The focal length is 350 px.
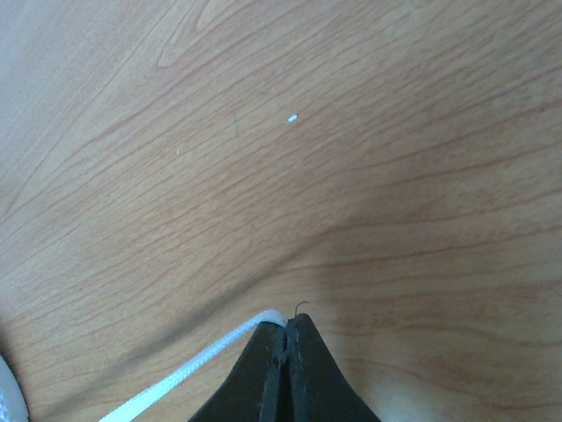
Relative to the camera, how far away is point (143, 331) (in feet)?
0.514

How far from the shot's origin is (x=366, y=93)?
0.360 feet

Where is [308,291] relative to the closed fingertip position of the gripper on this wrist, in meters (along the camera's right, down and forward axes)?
(0.008, -0.007, 0.021)

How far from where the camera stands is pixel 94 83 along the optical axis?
0.621 ft

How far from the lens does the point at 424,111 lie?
10.0 centimetres

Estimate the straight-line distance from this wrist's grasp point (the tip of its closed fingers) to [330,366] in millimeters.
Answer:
34

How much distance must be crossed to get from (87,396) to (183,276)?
0.095 m

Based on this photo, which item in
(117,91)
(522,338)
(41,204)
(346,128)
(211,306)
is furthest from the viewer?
(41,204)

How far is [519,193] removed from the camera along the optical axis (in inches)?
3.44

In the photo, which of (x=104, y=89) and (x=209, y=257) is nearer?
(x=209, y=257)

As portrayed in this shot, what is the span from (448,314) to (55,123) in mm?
231

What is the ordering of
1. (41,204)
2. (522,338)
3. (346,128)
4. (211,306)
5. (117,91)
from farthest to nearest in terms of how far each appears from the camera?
1. (41,204)
2. (117,91)
3. (211,306)
4. (346,128)
5. (522,338)

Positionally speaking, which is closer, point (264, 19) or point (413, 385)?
point (413, 385)

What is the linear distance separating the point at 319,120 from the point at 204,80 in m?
0.060

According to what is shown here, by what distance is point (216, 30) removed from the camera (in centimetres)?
14.4

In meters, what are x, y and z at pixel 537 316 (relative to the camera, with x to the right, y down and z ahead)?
(0.063, 0.026, 0.084)

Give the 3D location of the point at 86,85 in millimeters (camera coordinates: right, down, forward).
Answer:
(-110, -71, 193)

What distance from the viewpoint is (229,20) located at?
0.463ft

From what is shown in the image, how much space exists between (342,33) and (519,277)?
0.091 meters

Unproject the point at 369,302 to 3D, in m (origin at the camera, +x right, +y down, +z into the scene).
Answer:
(0.027, 0.028, 0.105)

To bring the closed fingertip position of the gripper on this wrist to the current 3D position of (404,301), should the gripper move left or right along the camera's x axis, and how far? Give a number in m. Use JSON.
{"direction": "right", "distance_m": 0.035}

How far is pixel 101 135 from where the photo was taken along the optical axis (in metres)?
0.183

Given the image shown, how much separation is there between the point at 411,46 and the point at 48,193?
21.3 centimetres

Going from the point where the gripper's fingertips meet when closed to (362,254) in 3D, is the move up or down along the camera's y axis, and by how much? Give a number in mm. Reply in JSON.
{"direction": "up", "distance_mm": 20}

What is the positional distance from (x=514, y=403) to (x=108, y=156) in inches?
7.52

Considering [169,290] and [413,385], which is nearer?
[413,385]

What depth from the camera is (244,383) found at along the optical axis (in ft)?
0.188
